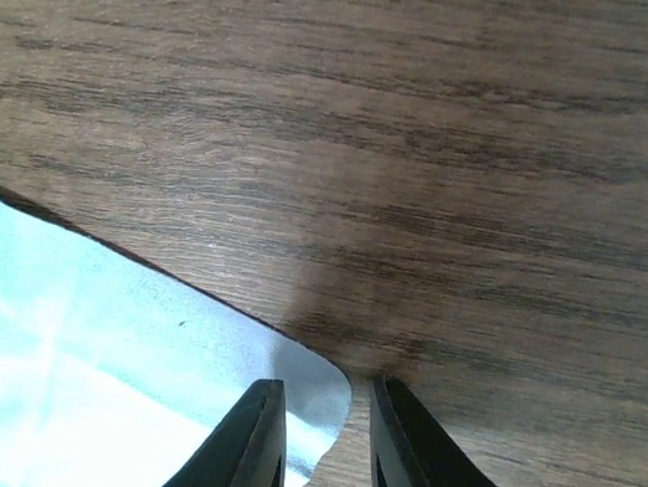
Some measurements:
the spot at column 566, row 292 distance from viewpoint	8.1 centimetres.
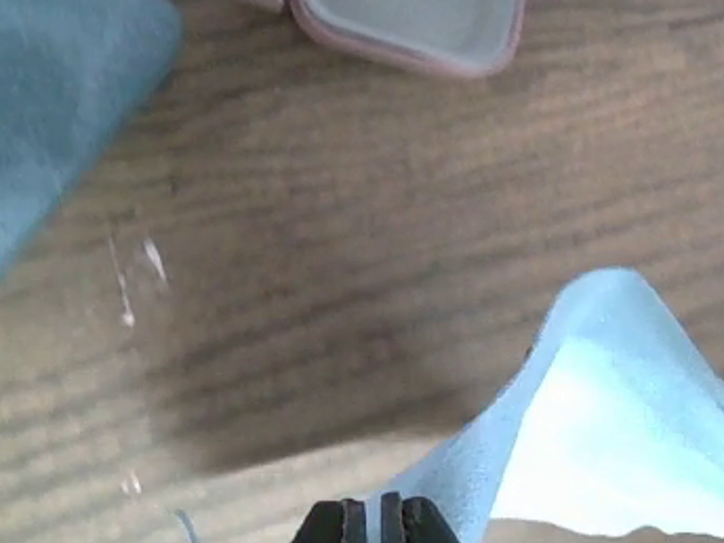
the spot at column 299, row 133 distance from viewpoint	24.4 centimetres.
